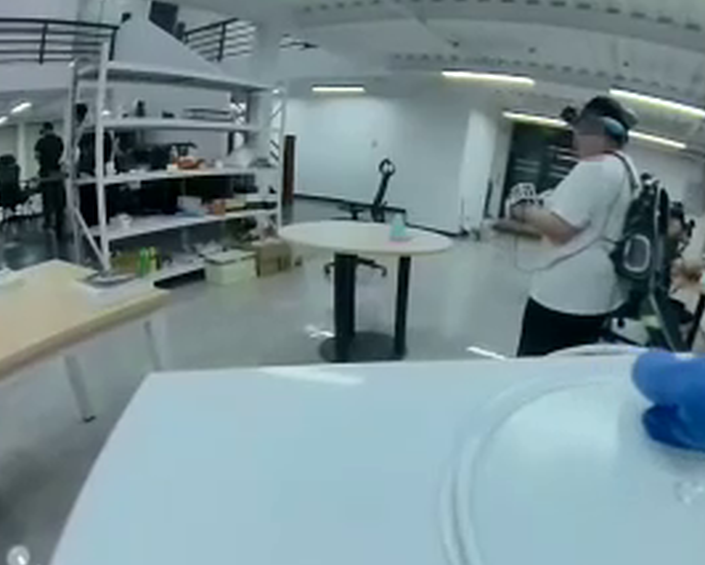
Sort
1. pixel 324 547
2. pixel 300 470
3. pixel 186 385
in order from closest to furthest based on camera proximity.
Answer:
pixel 324 547, pixel 300 470, pixel 186 385

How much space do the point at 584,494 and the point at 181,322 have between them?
10.960ft

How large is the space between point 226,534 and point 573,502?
0.452 ft

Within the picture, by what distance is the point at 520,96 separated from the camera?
5.091m

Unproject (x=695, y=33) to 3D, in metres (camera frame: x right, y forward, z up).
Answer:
(2.527, 2.406, 2.373)

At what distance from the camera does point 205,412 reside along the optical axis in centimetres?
21.0

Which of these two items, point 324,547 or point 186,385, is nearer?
point 324,547

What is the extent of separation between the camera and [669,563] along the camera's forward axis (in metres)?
0.089

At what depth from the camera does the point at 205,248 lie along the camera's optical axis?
14.625ft

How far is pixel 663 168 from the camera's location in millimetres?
4134

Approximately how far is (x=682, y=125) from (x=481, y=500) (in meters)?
5.888

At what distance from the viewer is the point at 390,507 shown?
14.1cm

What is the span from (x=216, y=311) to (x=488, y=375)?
11.110 ft

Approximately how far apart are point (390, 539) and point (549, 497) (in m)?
0.069

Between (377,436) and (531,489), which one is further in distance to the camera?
(377,436)

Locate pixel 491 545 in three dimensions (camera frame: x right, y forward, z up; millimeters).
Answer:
(44, 117, -94)

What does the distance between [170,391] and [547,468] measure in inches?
8.10

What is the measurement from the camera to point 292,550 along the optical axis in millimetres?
127

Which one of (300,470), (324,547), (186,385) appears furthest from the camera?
(186,385)

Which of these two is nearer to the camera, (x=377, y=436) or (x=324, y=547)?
(x=324, y=547)

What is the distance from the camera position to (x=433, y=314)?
327.1cm

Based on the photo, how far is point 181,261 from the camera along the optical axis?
4130 millimetres

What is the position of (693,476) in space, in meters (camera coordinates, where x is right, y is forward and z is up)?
(0.154, 0.122, -0.087)
